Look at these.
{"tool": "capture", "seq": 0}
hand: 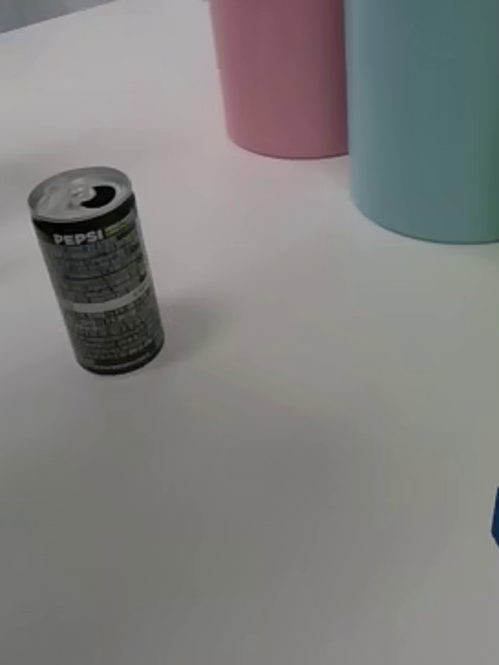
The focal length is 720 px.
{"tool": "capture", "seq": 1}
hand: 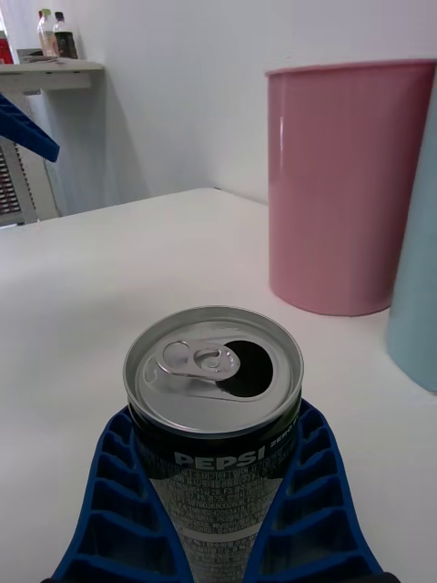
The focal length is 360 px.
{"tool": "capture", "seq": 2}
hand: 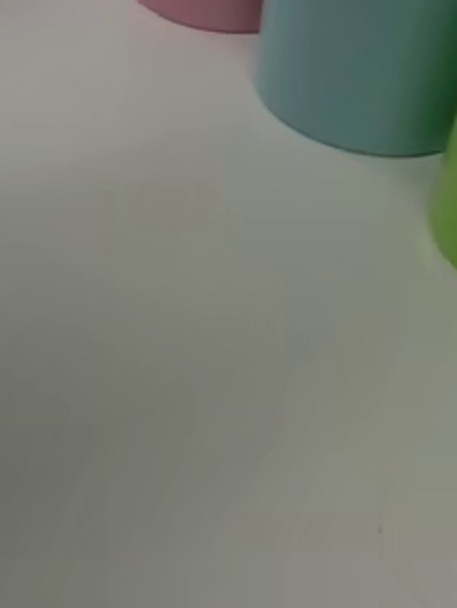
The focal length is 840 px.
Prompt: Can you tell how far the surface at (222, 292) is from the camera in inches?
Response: 16.2 in

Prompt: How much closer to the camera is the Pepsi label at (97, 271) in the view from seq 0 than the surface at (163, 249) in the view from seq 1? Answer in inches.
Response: 7.8 in

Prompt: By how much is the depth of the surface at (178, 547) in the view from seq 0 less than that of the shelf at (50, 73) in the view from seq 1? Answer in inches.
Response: 34.8 in

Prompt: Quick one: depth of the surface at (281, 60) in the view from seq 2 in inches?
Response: 19.5 in

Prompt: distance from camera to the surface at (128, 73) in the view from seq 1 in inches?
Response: 42.0 in

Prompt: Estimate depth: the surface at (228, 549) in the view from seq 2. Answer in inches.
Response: 12.4 in

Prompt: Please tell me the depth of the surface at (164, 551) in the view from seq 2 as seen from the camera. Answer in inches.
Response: 12.3 in

